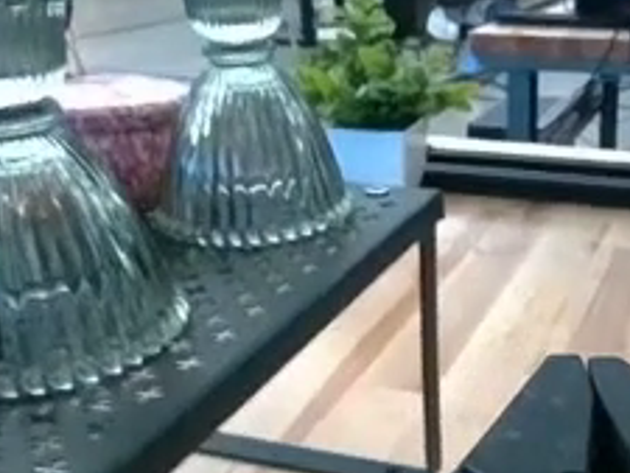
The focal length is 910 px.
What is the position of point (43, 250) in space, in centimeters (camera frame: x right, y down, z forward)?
(-6.2, 0.4, 23.3)

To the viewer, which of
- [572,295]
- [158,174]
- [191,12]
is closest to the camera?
[191,12]

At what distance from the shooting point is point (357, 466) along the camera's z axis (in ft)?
1.404

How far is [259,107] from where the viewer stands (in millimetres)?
321

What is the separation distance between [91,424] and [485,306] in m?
0.405

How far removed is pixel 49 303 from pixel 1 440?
0.035m

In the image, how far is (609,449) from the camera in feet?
0.267

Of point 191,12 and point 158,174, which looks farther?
point 158,174

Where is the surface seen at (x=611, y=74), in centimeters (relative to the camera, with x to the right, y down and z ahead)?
(59.0, -32.6, 174.1)

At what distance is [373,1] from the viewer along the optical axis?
30.42 inches

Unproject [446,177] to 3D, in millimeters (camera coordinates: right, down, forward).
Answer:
(121, -53, 820)

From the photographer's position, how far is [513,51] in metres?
1.879

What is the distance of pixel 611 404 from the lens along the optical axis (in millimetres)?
86

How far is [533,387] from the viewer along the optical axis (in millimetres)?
93

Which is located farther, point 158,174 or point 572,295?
point 572,295

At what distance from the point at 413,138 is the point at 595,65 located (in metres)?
1.143

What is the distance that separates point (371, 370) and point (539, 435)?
1.449ft

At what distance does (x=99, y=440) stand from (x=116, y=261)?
5.1cm

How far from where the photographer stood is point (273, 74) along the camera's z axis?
0.327m

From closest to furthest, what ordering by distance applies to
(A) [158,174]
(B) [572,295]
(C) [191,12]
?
(C) [191,12], (A) [158,174], (B) [572,295]

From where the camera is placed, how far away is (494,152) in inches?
33.94

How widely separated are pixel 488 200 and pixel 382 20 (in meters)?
0.177
